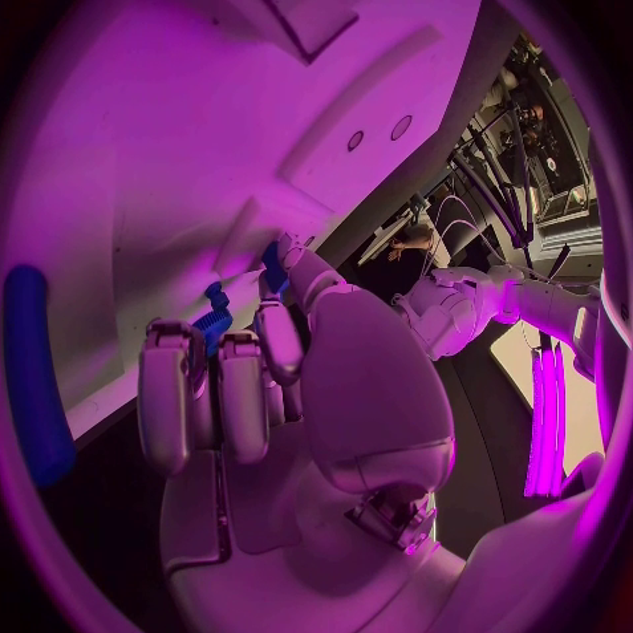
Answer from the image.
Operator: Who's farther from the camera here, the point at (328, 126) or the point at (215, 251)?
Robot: the point at (215, 251)
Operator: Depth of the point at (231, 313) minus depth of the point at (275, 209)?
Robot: 103 mm
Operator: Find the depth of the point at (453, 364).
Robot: 2024 mm
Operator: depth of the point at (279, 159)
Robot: 76 mm
